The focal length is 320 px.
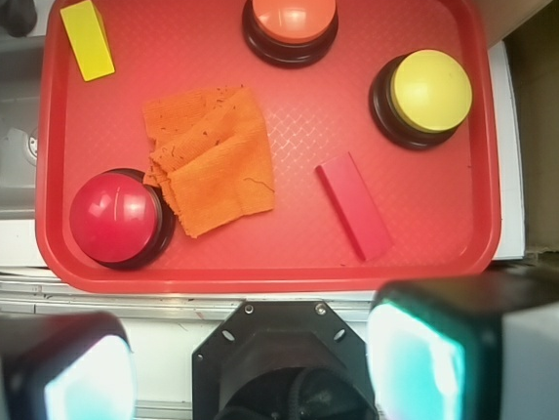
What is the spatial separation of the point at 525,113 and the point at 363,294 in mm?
240

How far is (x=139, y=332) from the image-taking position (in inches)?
10.53

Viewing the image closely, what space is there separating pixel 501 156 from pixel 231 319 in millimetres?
294

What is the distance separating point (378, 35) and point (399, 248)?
0.199 m

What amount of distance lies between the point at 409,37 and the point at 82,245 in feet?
1.129

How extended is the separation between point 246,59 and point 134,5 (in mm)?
120

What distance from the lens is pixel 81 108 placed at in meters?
0.273

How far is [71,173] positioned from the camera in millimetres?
268

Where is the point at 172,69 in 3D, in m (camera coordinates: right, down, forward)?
(-0.096, -0.127, 0.283)

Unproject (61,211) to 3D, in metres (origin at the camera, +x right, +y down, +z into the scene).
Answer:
(-0.190, 0.001, 0.263)

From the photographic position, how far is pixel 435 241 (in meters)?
0.298

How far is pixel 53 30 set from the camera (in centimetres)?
26.2

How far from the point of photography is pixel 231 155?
273mm

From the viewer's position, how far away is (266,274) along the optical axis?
0.276 meters

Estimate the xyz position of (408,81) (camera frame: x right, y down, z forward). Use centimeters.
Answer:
(10.6, -10.5, 26.8)

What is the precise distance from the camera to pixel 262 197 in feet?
0.924

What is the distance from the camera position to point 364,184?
287 millimetres

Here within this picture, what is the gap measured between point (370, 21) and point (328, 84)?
77mm
